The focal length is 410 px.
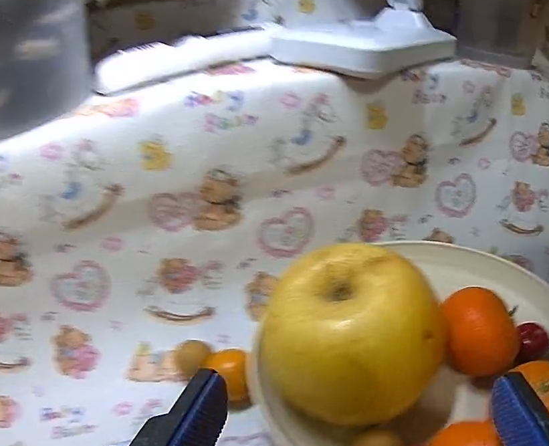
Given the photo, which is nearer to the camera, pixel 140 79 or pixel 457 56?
pixel 140 79

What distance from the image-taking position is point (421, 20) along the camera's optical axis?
269 mm

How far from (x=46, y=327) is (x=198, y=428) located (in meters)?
0.183

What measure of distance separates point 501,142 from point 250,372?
0.811 ft

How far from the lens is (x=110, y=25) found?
273 millimetres

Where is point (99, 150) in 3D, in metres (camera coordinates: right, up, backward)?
(-0.092, 0.038, -0.198)

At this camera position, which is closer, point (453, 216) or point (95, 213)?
point (95, 213)

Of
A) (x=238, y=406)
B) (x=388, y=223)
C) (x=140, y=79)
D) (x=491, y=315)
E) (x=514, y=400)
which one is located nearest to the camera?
(x=514, y=400)

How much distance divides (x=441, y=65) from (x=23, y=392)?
354mm

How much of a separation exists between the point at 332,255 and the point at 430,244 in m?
0.120

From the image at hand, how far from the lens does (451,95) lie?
0.829 ft

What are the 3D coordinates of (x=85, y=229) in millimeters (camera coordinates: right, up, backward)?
(-105, -1, -212)

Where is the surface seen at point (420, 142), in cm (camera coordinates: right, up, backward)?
(9.6, 5.6, -26.0)

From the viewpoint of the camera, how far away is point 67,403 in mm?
211

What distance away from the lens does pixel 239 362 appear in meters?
0.203

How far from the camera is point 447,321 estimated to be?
0.187m

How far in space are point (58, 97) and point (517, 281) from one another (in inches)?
12.00

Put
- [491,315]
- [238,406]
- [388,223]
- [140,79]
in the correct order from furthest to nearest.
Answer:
1. [388,223]
2. [140,79]
3. [238,406]
4. [491,315]

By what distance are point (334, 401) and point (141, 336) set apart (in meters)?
0.141

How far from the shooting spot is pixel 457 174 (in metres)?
0.280

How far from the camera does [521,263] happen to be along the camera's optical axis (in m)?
0.282

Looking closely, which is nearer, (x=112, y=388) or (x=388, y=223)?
(x=112, y=388)

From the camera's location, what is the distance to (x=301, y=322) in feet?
0.521
